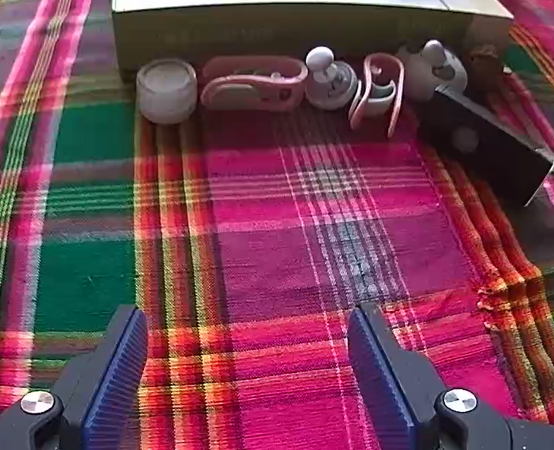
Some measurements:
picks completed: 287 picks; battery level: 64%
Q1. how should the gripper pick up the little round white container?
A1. gently, by its sides

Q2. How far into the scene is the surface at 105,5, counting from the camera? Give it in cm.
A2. 25.2 centimeters.

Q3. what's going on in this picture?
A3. a gripper's two jaws are held over a colorful plaid cloth, with a row of small white, pink and black items lined up in front of a box.

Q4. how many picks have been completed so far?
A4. 287 picks have been completed so far.

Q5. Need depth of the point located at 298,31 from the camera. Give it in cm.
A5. 21.7 centimeters.

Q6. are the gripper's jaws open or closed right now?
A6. open

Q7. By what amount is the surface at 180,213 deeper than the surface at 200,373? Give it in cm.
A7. 3.4 centimeters.

